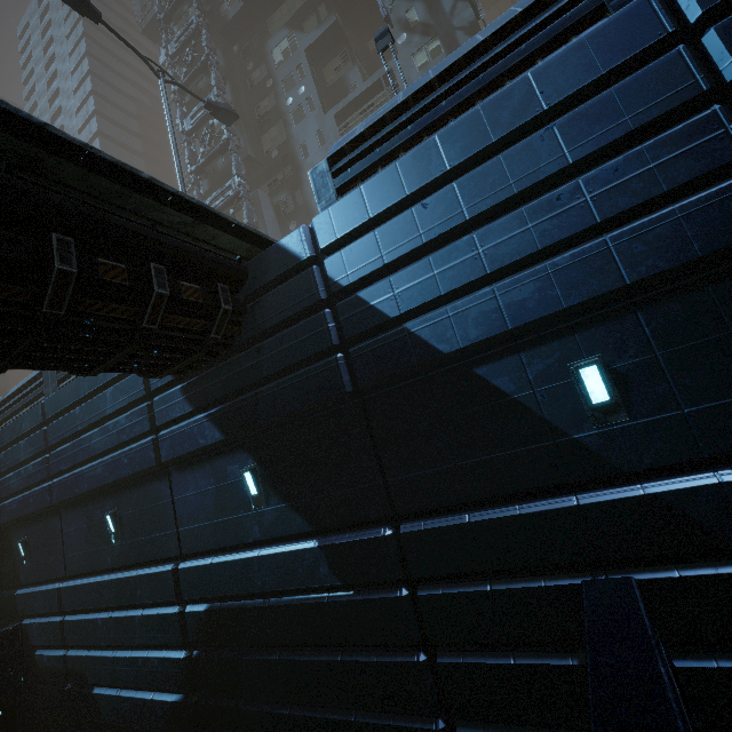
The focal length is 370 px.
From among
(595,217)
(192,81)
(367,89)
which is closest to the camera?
(595,217)

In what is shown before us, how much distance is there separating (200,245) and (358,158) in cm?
369

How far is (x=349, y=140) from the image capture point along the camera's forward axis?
7453 millimetres

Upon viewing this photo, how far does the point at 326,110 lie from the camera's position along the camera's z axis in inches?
1056

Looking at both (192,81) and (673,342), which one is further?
(192,81)

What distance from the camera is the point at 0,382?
51000 millimetres

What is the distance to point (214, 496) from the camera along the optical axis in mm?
8477

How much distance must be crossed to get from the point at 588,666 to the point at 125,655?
11.4 meters

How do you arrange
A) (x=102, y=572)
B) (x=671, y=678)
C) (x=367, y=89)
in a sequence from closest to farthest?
(x=671, y=678) < (x=102, y=572) < (x=367, y=89)

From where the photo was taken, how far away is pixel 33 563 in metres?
12.7

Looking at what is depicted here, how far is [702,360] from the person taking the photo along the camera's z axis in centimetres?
444

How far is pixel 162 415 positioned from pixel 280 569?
192 inches

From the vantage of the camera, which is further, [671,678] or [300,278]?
[300,278]

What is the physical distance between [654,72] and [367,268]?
4.57m

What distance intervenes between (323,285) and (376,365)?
79.3 inches

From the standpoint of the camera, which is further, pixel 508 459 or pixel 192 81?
pixel 192 81

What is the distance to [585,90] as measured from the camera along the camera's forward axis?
5.08 m

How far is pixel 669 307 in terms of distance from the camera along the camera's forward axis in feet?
15.2

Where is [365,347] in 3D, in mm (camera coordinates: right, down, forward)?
(-10, -335, 6500)

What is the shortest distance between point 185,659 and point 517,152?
12079mm

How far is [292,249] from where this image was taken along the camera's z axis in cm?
747

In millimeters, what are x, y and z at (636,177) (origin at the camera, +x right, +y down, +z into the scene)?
(3467, -2412, 4691)

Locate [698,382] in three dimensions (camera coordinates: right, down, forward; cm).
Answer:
(404, 20, 445)
